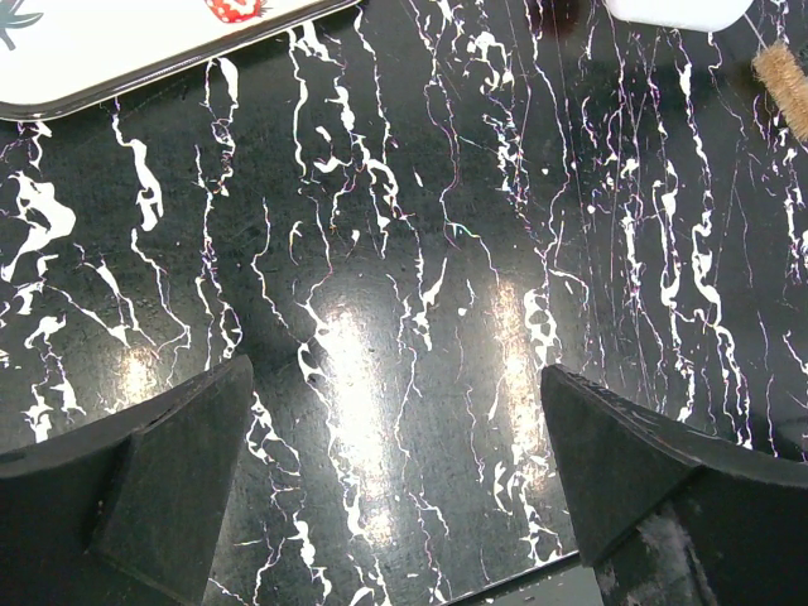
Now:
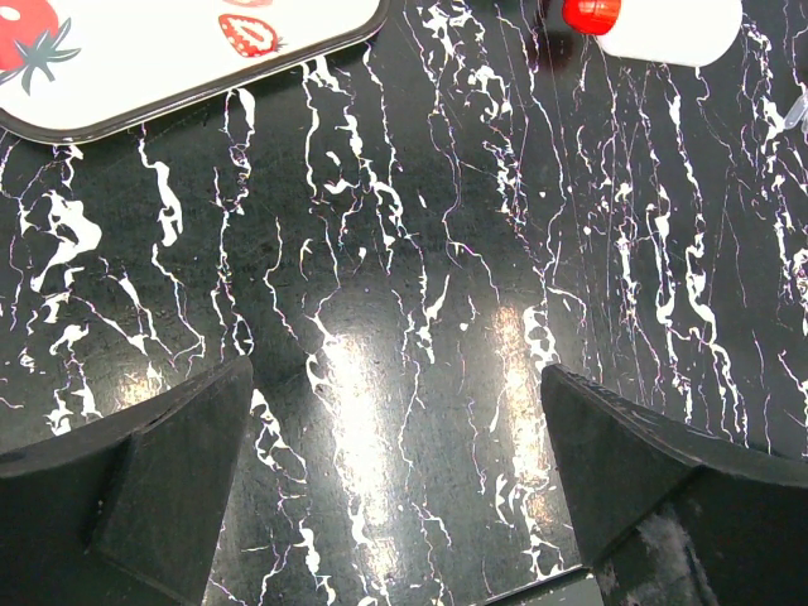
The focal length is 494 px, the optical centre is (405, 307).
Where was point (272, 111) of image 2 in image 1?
[256, 83]
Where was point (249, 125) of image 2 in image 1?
[232, 98]
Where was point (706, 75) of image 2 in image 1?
[719, 40]
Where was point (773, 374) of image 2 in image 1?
[777, 355]
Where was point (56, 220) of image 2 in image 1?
[25, 204]
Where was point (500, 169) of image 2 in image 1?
[501, 145]
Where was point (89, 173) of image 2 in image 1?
[58, 152]
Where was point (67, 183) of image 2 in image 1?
[35, 164]
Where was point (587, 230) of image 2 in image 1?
[591, 209]
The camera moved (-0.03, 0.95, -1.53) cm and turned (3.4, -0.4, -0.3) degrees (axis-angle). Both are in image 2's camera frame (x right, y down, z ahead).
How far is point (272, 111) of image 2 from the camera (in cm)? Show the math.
Match in image 1: (256, 83)
Lens distortion: small
With the camera's turn undone = (256, 83) rotated by (-3.4, 0.4, 0.3) degrees = (264, 117)
Disparity in x = 264 - 272 = -8 px, too small to triangulate
Estimated depth ~ 32.6 cm
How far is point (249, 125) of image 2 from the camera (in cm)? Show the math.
Match in image 1: (232, 98)
Lens distortion: small
With the camera's turn undone = (232, 98) rotated by (-3.4, 0.4, 0.3) degrees = (241, 131)
Disparity in x = 241 - 249 = -8 px, too small to triangulate
Estimated depth ~ 32.1 cm
